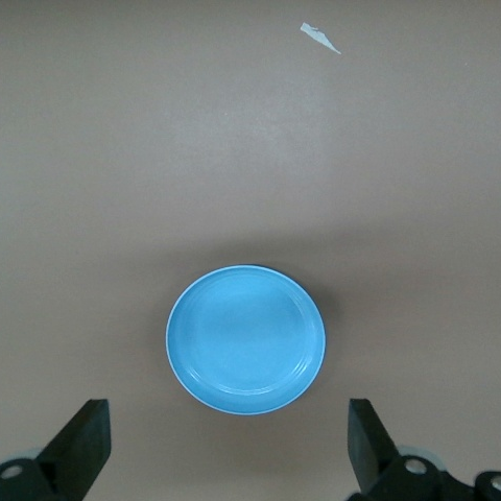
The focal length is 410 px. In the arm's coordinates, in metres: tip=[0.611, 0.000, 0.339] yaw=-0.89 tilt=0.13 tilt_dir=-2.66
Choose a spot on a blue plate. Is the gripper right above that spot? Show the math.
Blue plate: at (244, 338)
Going straight down, the gripper lands at: (254, 246)
Gap right in the image ~ -0.015 m
Gap up in the image ~ -0.118 m
Image right, in the arm's axes = (cos(yaw), sin(yaw)) = (cos(-0.89), sin(-0.89)) = (0.629, -0.777)
Image up, in the arm's axes = (-sin(yaw), cos(yaw)) = (0.777, 0.629)
Move = gap right * image right + gap up * image up = -0.015 * (0.629, -0.777) + (-0.118) * (0.777, 0.629) = (-0.101, -0.063) m
New position = tip + move = (0.611, 0.000) + (-0.101, -0.063) = (0.510, -0.063) m
Distance to move = sqrt((-0.101)**2 + (-0.063)**2) = 0.119 m
Lined up (within 0.02 m)? 0.119 >= 0.02, so no
